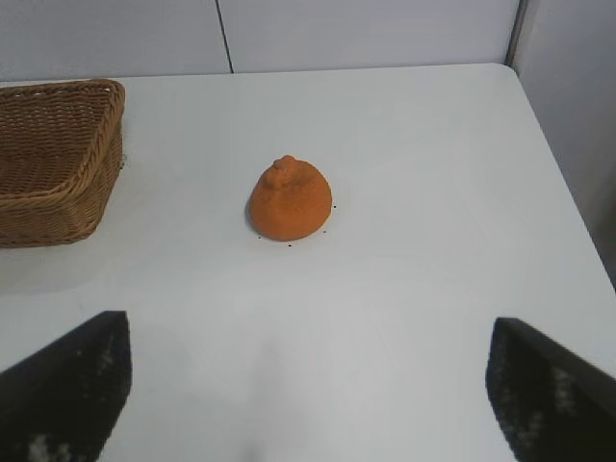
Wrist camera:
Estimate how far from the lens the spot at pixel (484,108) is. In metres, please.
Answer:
Close to 0.611 m.
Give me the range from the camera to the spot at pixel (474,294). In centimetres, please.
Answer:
42.2 cm from the camera.
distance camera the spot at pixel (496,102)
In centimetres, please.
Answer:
61.8 cm from the camera.
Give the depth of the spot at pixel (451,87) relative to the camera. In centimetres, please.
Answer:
About 64.9 cm.
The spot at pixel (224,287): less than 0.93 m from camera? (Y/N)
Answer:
Y
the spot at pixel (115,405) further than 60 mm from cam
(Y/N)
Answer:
Y
